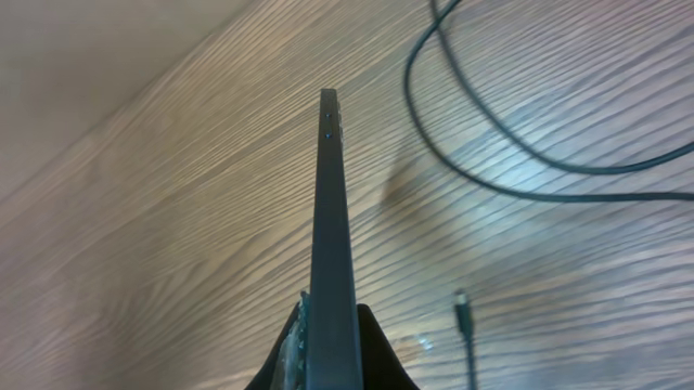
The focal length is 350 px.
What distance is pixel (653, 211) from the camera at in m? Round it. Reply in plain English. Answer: I'd estimate 0.22 metres.
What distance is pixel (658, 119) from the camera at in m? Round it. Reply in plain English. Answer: Roughly 0.22 metres.
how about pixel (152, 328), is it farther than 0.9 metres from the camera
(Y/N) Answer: N.
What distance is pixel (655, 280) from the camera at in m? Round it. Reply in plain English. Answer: Close to 0.21 metres.
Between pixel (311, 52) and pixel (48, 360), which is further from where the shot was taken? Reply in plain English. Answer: Pixel (48, 360) sits farther back.
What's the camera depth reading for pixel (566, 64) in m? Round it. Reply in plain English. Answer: 0.25 metres or so.
